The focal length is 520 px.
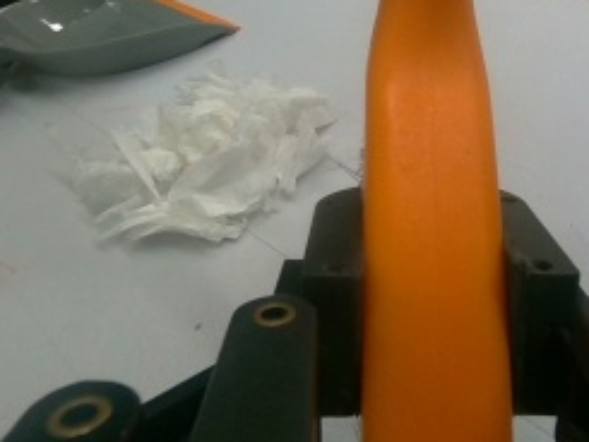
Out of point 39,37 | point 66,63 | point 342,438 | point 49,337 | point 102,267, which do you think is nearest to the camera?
point 342,438

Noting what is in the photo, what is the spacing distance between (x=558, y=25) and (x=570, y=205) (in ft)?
0.60

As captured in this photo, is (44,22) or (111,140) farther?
(44,22)

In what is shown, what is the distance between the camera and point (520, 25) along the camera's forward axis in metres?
0.35

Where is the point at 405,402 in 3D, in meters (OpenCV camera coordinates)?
(0.016, 0.025, 0.073)

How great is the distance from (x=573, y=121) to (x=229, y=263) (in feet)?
0.64

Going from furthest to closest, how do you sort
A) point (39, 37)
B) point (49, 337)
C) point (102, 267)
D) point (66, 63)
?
1. point (39, 37)
2. point (66, 63)
3. point (102, 267)
4. point (49, 337)

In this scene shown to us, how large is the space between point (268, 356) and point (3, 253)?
10.36 inches

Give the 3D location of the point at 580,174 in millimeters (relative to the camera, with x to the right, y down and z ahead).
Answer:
(138, -23, 236)

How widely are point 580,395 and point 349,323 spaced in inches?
1.32

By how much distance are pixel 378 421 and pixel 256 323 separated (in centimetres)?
2.3

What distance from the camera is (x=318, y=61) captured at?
0.36 meters

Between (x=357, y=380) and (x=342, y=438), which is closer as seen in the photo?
(x=357, y=380)

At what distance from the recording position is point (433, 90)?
8.7 centimetres

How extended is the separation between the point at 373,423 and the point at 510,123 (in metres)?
0.24

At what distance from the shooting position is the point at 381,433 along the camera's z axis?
0.242ft

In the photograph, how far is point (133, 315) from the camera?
237 mm

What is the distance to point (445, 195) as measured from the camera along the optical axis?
8.1 cm

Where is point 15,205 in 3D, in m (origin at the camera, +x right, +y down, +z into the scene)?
(-0.153, -0.009, 0.314)

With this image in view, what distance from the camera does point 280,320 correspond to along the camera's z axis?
7.2cm

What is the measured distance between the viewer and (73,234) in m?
0.28

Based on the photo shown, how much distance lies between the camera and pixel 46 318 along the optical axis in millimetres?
247
